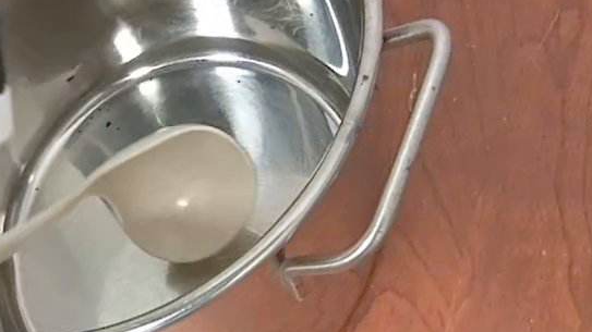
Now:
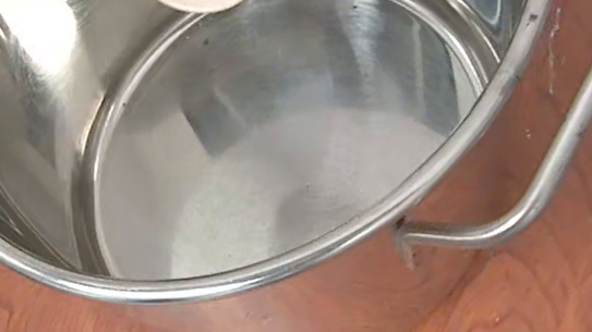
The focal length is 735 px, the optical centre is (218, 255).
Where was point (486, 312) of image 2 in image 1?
out of view
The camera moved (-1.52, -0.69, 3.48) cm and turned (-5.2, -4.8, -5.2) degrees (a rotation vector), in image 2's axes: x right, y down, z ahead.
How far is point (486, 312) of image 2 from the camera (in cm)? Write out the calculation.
Match in image 1: out of view, so can't triangulate
Depth by eye ≈ 37.0 cm
